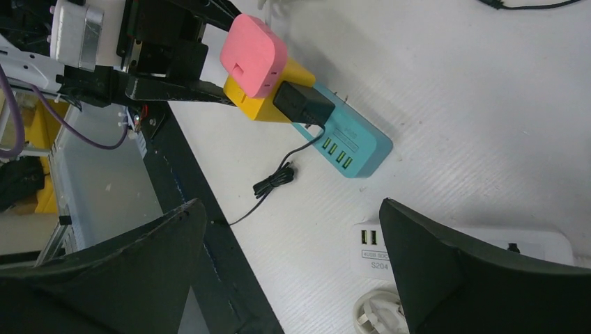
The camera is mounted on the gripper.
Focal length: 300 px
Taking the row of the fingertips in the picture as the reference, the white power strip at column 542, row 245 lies below it.
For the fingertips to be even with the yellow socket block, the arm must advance 0.124 m.
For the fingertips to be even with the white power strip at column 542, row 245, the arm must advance 0.007 m.
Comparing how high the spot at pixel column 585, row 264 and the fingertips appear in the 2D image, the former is lower.
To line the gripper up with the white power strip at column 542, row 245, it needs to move 0.167 m to the right.
